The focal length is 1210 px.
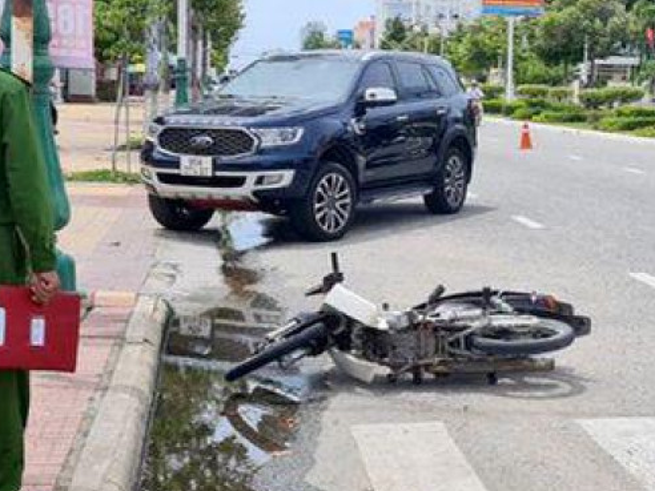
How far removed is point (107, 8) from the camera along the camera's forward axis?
19988 millimetres

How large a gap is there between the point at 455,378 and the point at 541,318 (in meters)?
0.67

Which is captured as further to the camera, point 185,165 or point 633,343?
point 185,165

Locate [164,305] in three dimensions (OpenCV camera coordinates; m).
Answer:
(-1.14, 0.42, 8.47)

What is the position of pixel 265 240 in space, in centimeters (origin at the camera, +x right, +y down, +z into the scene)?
(-65, -6, 1272)

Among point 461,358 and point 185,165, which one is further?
point 185,165

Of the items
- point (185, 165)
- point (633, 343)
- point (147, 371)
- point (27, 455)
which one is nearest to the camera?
point (27, 455)

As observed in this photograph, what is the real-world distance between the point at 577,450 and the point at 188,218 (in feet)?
26.3

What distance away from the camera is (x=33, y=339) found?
3.98 metres

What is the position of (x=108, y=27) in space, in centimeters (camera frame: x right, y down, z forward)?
(-365, -364, 2017)

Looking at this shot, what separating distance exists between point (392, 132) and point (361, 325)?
6718mm

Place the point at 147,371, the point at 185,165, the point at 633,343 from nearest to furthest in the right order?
the point at 147,371 < the point at 633,343 < the point at 185,165

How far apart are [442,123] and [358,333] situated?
25.8 ft

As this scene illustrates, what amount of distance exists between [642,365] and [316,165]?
206 inches

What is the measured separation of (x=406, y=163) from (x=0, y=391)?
982 cm

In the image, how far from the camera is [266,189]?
11.6 m

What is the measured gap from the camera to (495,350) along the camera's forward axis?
668cm

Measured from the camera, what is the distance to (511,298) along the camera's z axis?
291 inches

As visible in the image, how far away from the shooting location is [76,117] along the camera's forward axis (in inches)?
1603

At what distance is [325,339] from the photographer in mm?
6728

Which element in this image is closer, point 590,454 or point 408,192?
point 590,454

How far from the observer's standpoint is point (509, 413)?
634 centimetres

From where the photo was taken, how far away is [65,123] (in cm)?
3642
